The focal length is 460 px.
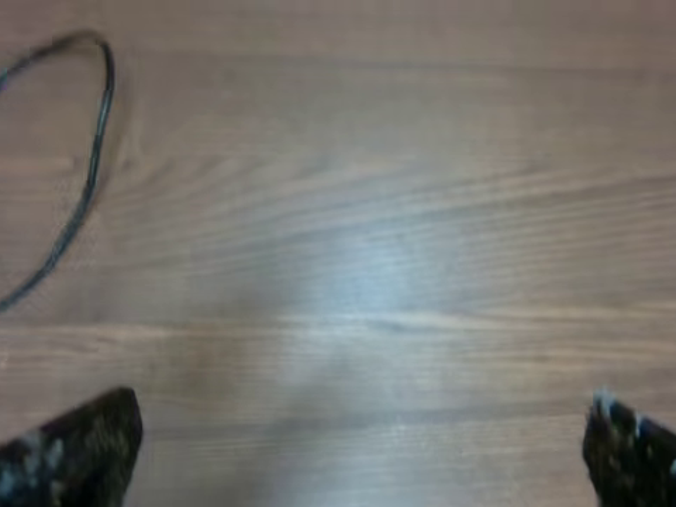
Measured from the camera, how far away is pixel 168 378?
324 mm

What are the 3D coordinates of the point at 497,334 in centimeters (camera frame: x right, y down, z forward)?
(12.6, 6.4, 35.2)

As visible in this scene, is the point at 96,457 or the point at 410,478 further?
the point at 410,478

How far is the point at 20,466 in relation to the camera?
0.07m

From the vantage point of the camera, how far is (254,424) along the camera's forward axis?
32.4 centimetres

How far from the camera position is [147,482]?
1.022 feet

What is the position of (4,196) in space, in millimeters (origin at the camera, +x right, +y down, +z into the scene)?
(-232, -40, 334)

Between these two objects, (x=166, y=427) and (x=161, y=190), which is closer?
(x=166, y=427)

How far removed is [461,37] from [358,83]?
10.5cm

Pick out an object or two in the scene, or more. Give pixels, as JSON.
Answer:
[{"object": "cables", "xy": [103, 120]}]

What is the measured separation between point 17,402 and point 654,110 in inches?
22.05

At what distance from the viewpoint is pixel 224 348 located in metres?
0.33

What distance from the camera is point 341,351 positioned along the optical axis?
0.34m

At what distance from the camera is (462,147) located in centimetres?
37.6

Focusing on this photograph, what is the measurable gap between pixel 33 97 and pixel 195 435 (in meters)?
0.27

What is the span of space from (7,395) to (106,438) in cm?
29.2

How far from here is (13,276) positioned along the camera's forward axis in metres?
0.33

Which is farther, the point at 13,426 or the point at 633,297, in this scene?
the point at 633,297
